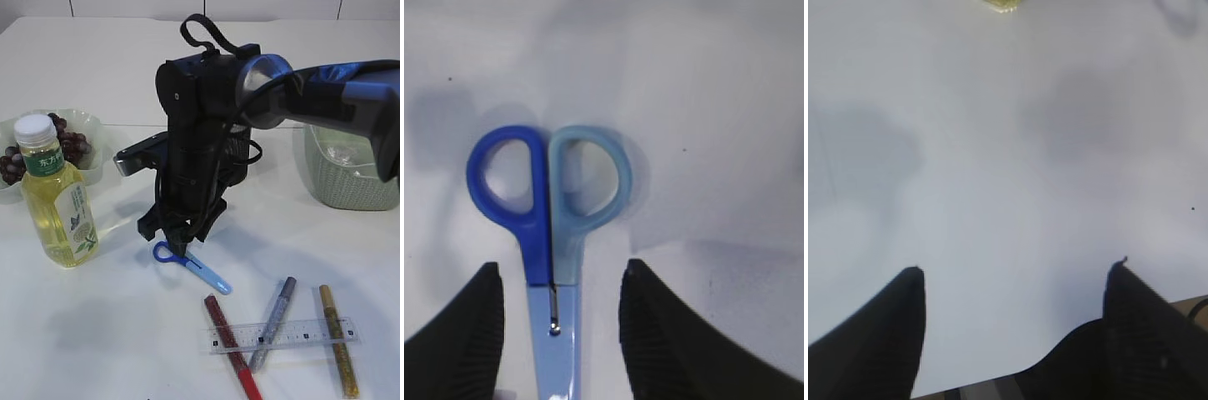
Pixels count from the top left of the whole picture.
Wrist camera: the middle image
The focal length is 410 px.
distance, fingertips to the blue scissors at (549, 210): 2.4 cm
